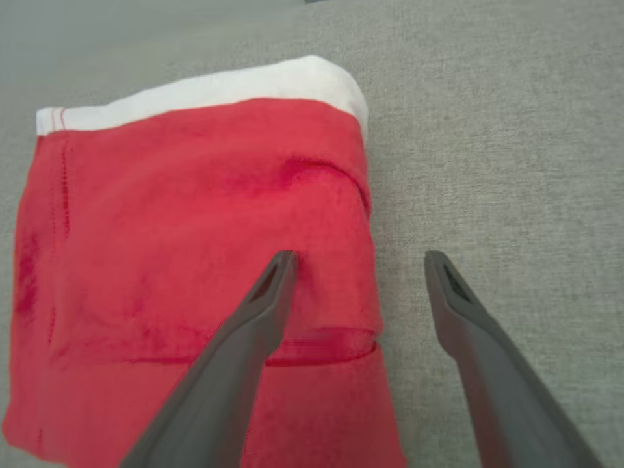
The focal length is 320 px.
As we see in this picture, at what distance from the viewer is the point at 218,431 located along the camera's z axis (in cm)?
6.0

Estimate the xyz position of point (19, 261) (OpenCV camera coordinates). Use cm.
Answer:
(-12.7, 1.2, 14.9)

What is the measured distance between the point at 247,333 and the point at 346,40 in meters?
0.191

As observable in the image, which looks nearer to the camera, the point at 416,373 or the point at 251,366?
the point at 251,366

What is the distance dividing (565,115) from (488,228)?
0.068m

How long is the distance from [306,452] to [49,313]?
11.8 cm

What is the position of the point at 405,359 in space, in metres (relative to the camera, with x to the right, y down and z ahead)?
(0.036, 0.049, 0.121)

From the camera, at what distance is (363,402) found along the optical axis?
97 millimetres

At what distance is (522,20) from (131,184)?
215 millimetres

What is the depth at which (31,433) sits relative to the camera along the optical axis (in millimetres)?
124

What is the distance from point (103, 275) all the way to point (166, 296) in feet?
0.098

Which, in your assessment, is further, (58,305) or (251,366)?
(58,305)

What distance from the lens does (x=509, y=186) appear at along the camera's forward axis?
131 mm

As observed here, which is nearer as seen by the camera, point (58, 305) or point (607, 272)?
point (607, 272)

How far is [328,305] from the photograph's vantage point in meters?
0.100

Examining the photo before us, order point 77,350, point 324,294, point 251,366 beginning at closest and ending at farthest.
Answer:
point 251,366
point 324,294
point 77,350

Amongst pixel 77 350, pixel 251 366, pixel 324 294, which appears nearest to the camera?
pixel 251 366

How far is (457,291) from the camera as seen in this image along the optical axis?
0.086 meters

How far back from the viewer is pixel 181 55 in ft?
0.800

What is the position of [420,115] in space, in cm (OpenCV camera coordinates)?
(5.5, -6.0, 15.7)

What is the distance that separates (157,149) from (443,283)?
12.0cm

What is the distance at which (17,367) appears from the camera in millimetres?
135

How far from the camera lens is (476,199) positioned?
0.133 metres
